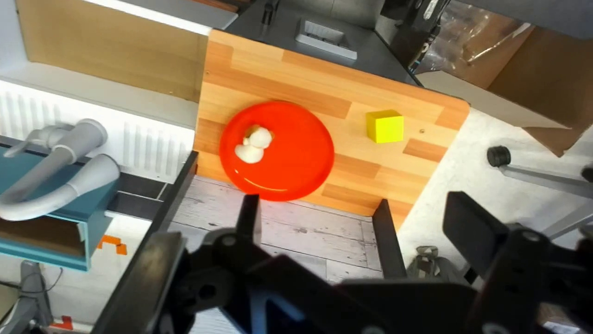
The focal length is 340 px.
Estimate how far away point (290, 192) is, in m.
0.588
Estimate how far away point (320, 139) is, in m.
0.544
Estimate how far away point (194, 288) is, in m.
0.111
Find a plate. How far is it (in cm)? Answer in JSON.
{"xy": [296, 153], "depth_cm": 56.2}
